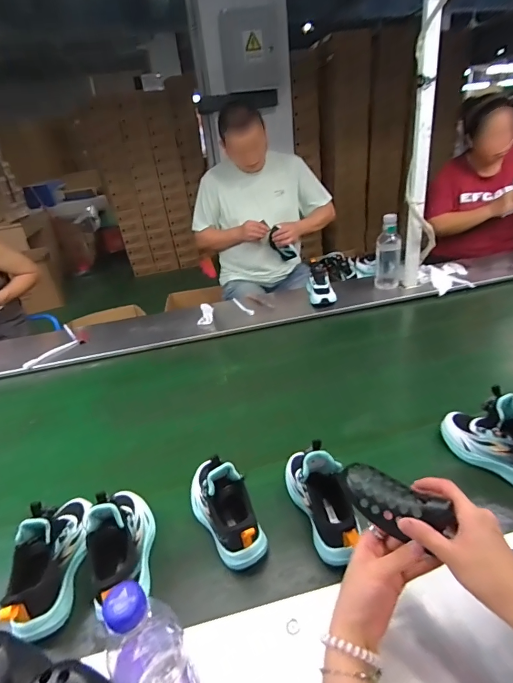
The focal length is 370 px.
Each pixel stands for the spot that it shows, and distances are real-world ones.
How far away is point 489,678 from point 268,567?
282 mm

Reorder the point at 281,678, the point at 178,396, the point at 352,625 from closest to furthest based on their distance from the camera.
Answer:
the point at 352,625, the point at 281,678, the point at 178,396

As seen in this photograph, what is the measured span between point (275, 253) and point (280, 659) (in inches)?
61.22

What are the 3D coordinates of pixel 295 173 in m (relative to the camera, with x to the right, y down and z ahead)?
(0.183, -0.790, 1.749)

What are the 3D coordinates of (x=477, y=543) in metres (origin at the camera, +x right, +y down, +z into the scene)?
(0.214, 0.195, 0.359)

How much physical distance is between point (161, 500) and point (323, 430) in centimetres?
38.4

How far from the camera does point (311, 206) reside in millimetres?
1818

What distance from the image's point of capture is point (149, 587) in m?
0.527

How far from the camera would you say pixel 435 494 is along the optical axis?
0.424 meters

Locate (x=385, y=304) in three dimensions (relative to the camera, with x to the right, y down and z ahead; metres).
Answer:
(0.485, -0.139, 1.399)

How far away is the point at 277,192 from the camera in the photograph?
5.771 feet

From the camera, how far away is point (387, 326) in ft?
4.585

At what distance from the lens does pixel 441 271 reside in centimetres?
145.7

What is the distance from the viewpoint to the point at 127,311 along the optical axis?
1891mm

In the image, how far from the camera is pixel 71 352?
1164 mm

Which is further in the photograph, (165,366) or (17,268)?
(17,268)

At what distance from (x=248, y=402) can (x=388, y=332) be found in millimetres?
709

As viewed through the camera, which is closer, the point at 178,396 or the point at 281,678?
the point at 281,678

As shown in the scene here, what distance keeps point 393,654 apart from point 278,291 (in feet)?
4.899

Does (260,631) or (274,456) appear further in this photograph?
(274,456)

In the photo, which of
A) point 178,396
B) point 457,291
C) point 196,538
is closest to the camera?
point 196,538

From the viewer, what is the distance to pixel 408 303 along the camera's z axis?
4.611 ft

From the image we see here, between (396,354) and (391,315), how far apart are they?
14.9 cm
